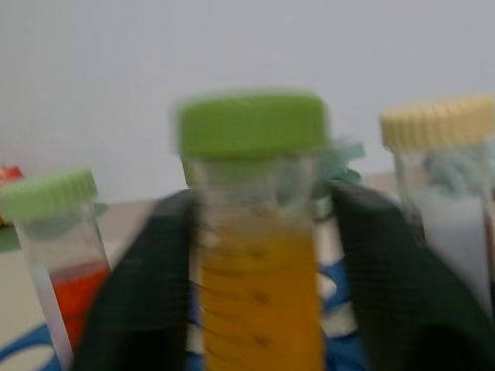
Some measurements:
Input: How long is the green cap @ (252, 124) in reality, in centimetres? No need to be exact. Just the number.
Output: 3
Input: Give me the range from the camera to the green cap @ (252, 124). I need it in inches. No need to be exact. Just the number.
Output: 3
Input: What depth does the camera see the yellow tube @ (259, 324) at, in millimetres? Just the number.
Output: 89
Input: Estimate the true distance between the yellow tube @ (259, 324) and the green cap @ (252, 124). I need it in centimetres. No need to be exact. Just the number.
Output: 4
